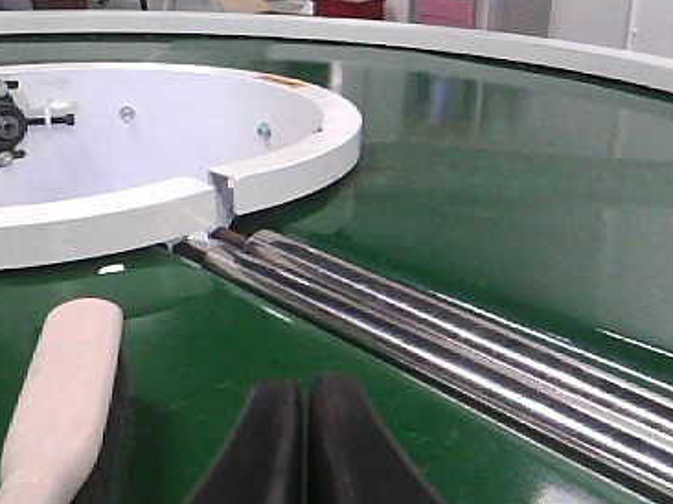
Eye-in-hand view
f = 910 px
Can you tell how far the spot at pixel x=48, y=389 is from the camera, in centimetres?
approximately 37.6 centimetres
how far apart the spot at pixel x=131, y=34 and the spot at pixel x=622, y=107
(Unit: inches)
approximately 36.4 inches
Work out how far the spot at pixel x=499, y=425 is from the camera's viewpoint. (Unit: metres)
approximately 0.465 metres
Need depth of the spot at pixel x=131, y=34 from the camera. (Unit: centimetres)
approximately 165.4 centimetres
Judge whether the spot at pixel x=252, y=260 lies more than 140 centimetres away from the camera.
nope
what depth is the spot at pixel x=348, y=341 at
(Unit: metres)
approximately 0.554 metres
